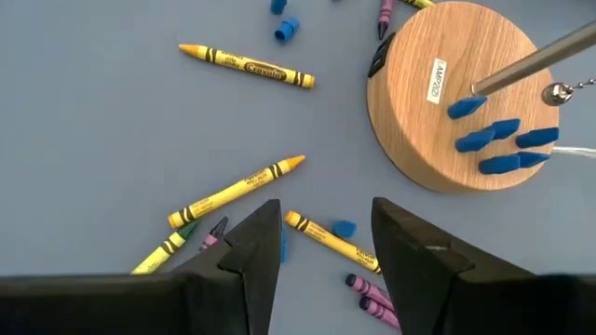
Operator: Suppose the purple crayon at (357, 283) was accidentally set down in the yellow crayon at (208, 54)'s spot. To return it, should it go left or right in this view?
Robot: right
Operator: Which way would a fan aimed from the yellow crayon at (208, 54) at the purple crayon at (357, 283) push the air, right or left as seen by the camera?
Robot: right
